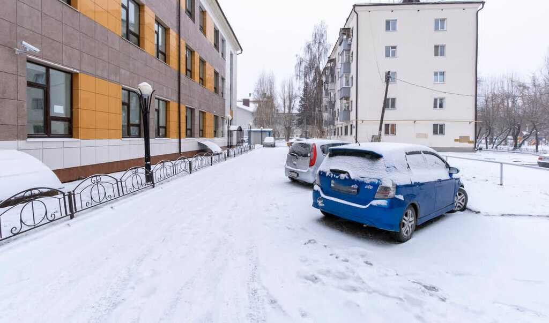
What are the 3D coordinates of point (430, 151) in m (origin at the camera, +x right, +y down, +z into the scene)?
(2.97, -0.18, 5.40)

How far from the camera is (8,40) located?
6883 mm

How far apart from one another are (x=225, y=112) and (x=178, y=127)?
442 inches

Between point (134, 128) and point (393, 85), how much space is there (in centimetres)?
2448

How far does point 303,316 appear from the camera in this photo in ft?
8.45

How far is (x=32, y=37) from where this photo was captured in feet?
24.6

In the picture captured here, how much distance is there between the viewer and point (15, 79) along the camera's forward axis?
710 cm

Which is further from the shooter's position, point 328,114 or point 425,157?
point 328,114

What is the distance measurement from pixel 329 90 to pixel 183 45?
3211 cm

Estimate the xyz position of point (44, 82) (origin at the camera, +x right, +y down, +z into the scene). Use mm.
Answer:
(-6632, -2291, 8195)

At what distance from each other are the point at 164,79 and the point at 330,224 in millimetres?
12844

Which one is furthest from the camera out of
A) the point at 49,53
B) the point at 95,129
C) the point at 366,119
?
the point at 366,119

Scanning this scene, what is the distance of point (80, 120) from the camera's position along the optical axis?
920 cm

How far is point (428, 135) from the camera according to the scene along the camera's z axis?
27.9 m

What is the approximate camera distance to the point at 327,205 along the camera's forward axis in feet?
16.0

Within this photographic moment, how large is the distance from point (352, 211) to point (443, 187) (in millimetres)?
1938

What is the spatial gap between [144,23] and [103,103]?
4764 millimetres

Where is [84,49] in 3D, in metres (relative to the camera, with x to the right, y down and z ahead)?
(-6.22, -3.69, 9.31)

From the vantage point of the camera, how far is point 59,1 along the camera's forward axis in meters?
8.28

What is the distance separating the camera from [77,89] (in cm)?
912

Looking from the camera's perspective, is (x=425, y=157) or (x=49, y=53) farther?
(x=49, y=53)

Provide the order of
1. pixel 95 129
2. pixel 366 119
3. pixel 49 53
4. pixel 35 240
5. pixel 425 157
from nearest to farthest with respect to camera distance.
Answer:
pixel 35 240 → pixel 425 157 → pixel 49 53 → pixel 95 129 → pixel 366 119

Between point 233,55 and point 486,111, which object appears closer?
point 233,55
